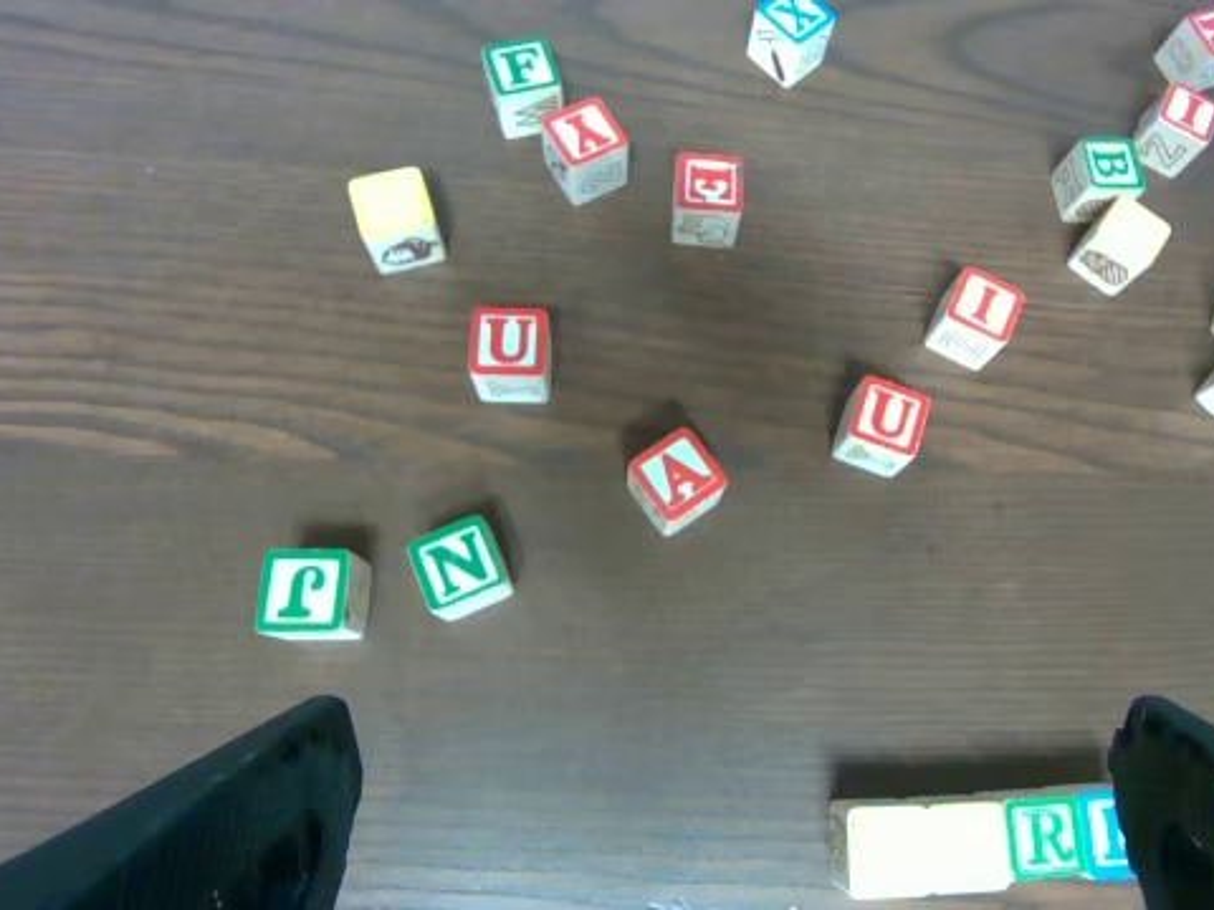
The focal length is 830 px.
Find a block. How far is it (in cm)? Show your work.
Location: (314, 580)
Edges: (313, 549), (313, 640)
Size in pixels = 640 - 549 = 91 px
Real size ≈ 3.3 cm
Distance from the camera = focal length · real size / size in pixels = 830 · 3.3 / 91 = 30.1 cm
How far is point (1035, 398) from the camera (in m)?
0.40
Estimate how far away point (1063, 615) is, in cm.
36.3
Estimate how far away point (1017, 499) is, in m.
0.38
